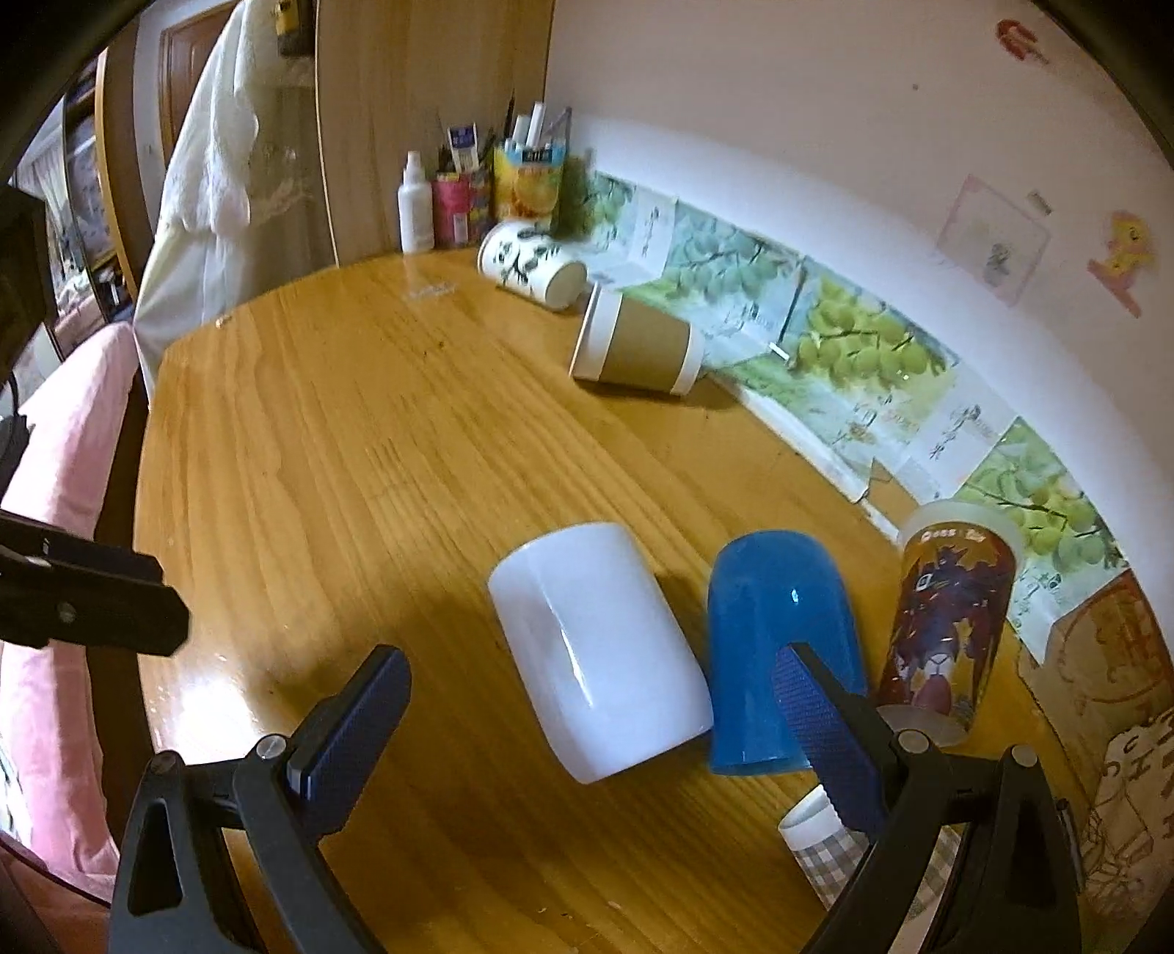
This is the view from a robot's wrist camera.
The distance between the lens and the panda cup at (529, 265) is 0.343 meters.
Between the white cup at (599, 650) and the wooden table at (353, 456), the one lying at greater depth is the wooden table.
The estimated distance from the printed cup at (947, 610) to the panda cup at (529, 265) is 0.387 meters.
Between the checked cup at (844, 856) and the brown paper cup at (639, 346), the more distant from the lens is the brown paper cup.
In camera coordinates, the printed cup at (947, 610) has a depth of 0.163 meters.
